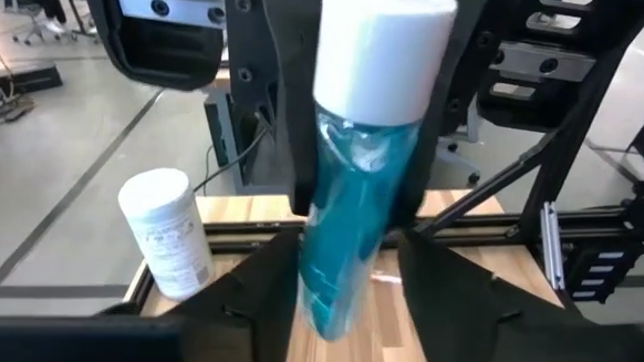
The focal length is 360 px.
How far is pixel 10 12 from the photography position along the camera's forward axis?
4.21m

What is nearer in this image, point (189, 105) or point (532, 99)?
point (532, 99)

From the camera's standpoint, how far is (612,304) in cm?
153.3

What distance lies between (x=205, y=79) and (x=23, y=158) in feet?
11.01

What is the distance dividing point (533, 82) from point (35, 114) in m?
4.18

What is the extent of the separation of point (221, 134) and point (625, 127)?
2.98 meters

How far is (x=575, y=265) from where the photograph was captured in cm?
73.2

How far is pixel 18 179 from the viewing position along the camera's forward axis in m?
2.44

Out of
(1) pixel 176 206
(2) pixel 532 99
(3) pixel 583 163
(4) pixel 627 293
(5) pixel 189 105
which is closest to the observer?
(2) pixel 532 99

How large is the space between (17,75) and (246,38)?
4687 millimetres

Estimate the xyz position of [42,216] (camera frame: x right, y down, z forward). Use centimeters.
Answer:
(-168.6, 21.4, 212.2)

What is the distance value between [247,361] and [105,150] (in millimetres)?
3170

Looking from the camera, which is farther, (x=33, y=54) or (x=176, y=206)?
(x=33, y=54)

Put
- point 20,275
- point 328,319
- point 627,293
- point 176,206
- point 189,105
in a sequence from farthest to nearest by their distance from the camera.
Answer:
point 189,105 > point 20,275 > point 627,293 > point 176,206 > point 328,319

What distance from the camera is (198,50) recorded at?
14.5 cm

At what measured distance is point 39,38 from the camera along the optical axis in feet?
15.44

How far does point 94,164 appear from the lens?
2.58 meters

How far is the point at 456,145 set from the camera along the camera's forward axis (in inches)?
101.45

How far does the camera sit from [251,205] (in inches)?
33.11

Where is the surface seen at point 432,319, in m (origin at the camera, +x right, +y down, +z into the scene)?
(0.026, 0.032, 0.083)

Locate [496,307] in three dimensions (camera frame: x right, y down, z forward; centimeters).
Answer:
(3.0, 2.2, 6.2)

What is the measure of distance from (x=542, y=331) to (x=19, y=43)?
5.86m

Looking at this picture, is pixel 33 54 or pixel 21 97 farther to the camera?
pixel 33 54
